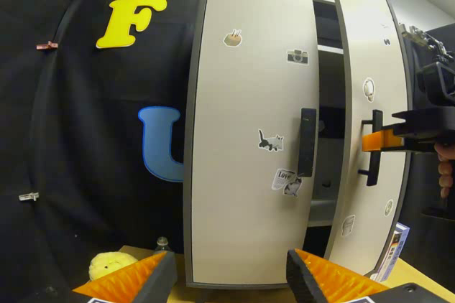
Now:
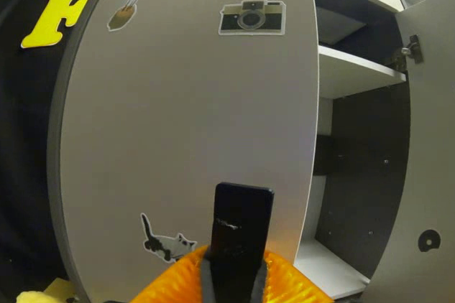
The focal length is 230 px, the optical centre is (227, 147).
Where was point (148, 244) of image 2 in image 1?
[261, 143]
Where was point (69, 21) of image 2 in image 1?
[139, 27]
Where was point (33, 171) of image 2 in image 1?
[119, 144]
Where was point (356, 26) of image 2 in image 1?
hidden
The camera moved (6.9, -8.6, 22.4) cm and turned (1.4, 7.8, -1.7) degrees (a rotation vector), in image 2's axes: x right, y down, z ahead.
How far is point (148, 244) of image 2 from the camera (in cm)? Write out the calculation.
In image 1: (261, 143)
Lens distortion: too large to triangulate
Depth by eye ≈ 16.4 cm
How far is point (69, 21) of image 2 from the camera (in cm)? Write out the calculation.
In image 1: (139, 27)
Lens distortion: too large to triangulate
Depth by eye ≈ 47.4 cm
